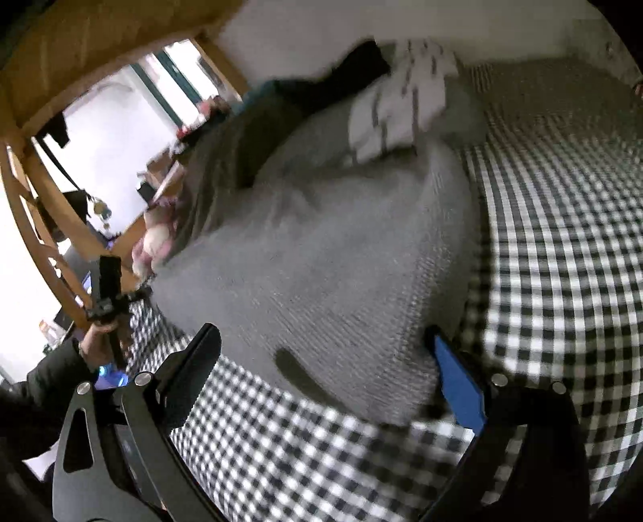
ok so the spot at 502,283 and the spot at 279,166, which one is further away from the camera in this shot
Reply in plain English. Checking the spot at 502,283 against the spot at 279,166, the farther from the camera turns out to be the spot at 279,166.
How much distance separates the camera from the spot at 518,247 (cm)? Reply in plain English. The camera depth at the spot at 518,247 is 14.2 cm.
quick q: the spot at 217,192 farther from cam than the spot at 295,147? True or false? true
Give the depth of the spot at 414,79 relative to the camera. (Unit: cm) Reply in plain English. The distance between the camera and the spot at 414,79 comes out to 27.3 cm.
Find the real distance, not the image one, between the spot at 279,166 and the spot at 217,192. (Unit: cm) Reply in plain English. In the real scene, the spot at 279,166 and the spot at 217,192 are separated by 15.5 cm, point to point.
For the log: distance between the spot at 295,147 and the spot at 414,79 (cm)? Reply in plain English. The direct distance between the spot at 295,147 and the spot at 414,79 works out to 23.5 cm.
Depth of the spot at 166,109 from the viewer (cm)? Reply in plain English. The range from the camera to the spot at 166,109 is 161.5 cm.
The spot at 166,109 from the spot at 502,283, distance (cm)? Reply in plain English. The spot at 166,109 and the spot at 502,283 are 253.3 cm apart.
